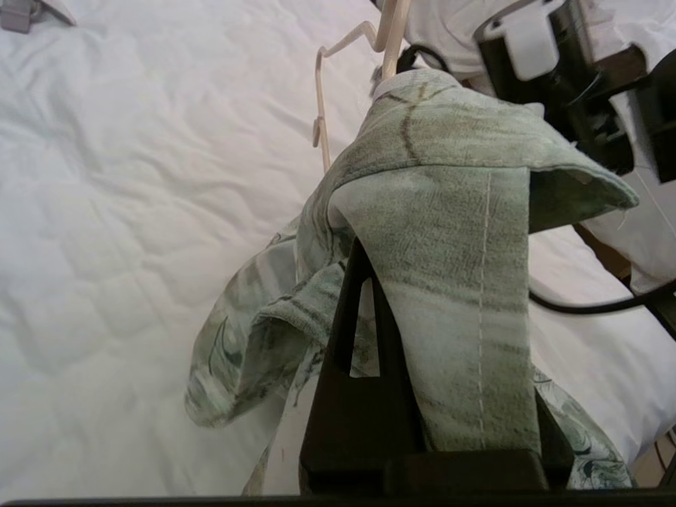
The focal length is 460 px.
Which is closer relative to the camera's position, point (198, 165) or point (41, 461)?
point (41, 461)

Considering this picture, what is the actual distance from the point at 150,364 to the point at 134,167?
0.229m

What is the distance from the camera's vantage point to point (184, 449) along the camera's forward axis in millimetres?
397

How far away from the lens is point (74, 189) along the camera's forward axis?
494 millimetres

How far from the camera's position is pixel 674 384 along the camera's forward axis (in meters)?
0.565

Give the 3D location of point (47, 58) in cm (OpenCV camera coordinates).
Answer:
(-35.4, -23.8, 57.1)

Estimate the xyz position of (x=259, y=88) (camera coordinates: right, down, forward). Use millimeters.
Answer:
(-109, -231, 645)

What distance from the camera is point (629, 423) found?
0.514 meters

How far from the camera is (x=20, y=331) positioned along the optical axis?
0.415 m

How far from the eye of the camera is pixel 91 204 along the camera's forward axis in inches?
19.28

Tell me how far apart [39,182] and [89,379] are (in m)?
0.222

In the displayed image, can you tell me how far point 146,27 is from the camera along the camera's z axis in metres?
0.630

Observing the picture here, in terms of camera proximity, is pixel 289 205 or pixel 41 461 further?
pixel 289 205

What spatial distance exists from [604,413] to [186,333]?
1.526ft

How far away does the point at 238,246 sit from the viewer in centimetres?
50.6

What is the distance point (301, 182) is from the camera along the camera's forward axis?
22.54 inches

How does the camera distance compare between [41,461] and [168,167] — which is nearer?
[41,461]

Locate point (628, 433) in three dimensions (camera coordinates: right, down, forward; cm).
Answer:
(33.9, 21.0, 50.8)

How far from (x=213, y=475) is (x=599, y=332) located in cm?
47.4

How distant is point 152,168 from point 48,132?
0.386 feet

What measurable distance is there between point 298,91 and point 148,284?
35.1 cm
